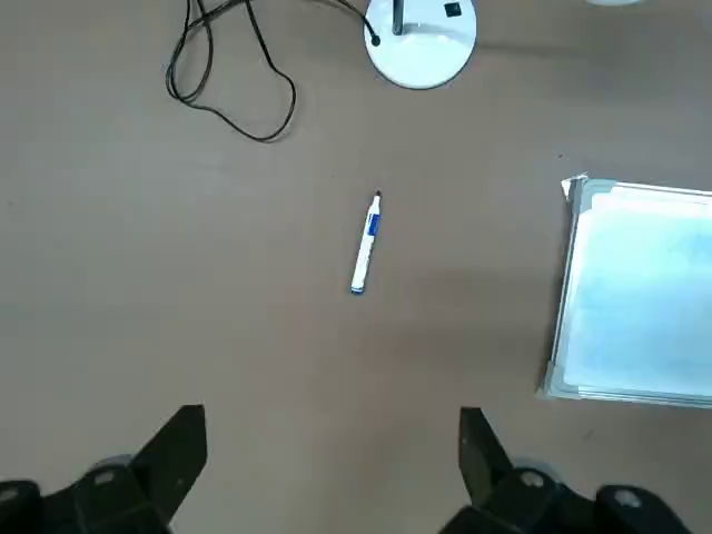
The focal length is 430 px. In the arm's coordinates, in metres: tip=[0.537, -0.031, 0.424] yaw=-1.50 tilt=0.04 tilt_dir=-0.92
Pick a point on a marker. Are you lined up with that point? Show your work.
Marker: pixel (366, 245)
Where the gripper would land: (346, 278)
Error right in the picture: about 0.026 m
Error up in the picture: about 0.044 m
Picture right, in the arm's axes = (cos(yaw), sin(yaw)) = (cos(-1.50), sin(-1.50)) = (0.071, -0.997)
Picture up, in the arm's axes = (-sin(yaw), cos(yaw)) = (0.997, 0.071)
Move = error right * picture right + error up * picture up = 0.026 * (0.071, -0.997) + 0.044 * (0.997, 0.071) = (0.046, -0.023) m
Target = tip + move = (0.537, -0.031) + (0.046, -0.023) = (0.583, -0.054) m
Distance to move = sqrt(0.046^2 + (-0.023)^2) = 0.051 m
Lined up (within 0.02 m)? 0.051 >= 0.02, so no
